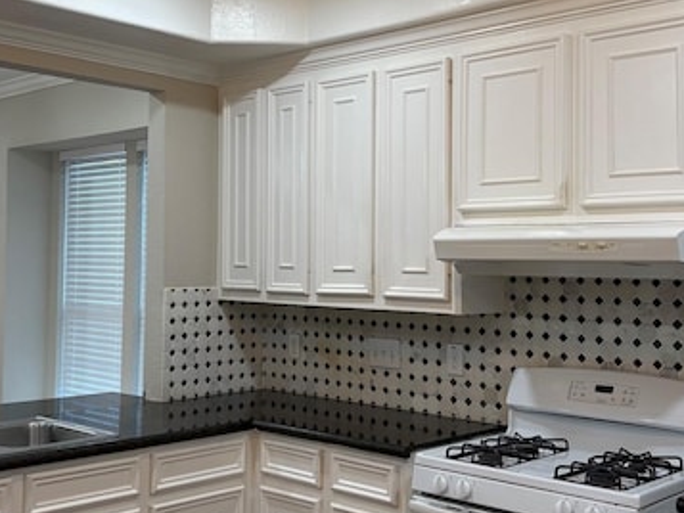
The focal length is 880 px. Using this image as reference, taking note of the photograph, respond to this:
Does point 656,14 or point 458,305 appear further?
point 458,305

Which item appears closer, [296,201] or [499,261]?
[499,261]

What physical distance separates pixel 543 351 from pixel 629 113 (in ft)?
3.06

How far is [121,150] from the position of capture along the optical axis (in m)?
4.94

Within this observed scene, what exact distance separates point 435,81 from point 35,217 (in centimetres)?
330

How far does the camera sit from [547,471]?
2.67m

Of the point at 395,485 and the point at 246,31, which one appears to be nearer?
the point at 395,485

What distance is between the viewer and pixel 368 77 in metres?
3.35

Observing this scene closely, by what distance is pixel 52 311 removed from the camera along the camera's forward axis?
5554mm

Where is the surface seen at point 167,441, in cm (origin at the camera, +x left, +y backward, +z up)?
(61, -310, -65)

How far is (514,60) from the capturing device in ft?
9.61

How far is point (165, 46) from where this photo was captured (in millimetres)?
3498

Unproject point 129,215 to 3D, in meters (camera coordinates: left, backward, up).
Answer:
(1.16, -4.76, 0.23)

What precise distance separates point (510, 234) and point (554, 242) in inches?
7.0

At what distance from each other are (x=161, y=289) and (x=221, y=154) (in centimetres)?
66

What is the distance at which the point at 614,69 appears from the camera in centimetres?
269

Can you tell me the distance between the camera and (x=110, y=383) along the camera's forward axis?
16.6 feet

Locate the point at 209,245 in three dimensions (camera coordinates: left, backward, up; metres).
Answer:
(0.60, -3.95, 0.05)

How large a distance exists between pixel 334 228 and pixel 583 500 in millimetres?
1470

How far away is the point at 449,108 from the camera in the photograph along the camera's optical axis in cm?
310

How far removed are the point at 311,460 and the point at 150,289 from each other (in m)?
1.13
